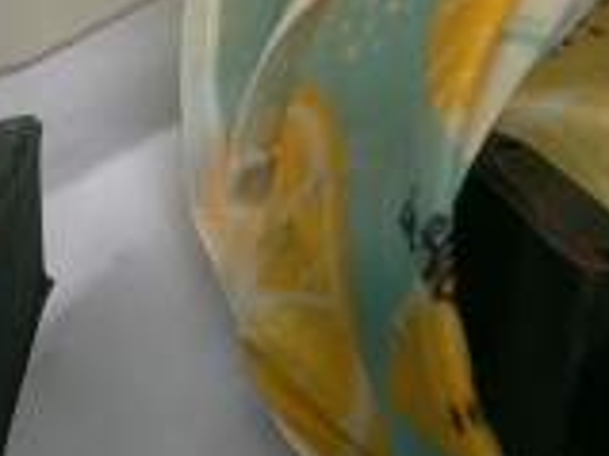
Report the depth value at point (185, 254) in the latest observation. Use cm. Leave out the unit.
11.7
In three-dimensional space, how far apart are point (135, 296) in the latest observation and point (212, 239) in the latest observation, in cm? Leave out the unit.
1.6
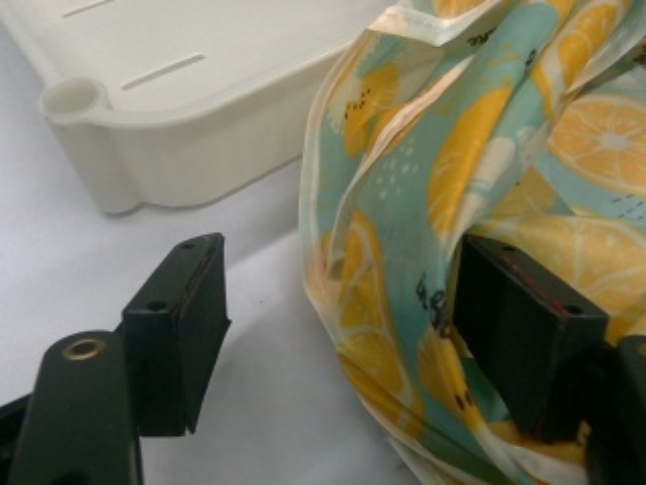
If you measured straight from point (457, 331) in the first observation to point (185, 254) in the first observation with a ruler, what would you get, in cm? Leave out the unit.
6.0
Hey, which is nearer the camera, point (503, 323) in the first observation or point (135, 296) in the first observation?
point (503, 323) in the first observation
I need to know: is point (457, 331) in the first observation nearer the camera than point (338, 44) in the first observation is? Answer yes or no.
Yes.
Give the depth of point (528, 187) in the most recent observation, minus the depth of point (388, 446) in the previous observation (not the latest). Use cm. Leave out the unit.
3.9
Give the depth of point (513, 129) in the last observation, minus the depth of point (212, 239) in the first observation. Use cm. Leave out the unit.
-3.0
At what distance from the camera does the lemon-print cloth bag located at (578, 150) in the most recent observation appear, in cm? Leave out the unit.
15.5
